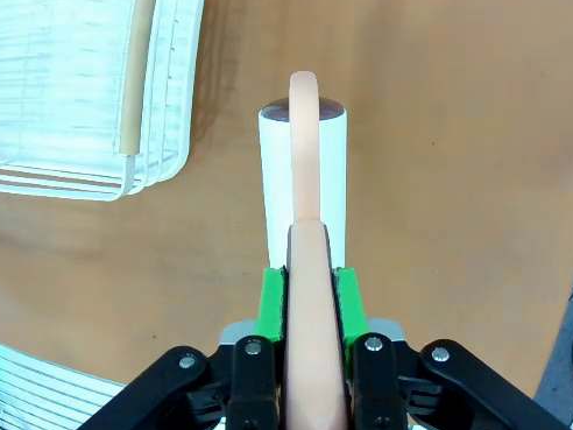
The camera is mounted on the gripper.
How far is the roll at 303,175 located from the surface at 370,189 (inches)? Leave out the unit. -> 9.4
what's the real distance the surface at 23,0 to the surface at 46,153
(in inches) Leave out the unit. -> 7.4
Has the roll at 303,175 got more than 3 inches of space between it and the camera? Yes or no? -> yes
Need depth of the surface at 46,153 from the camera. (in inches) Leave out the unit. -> 16.6
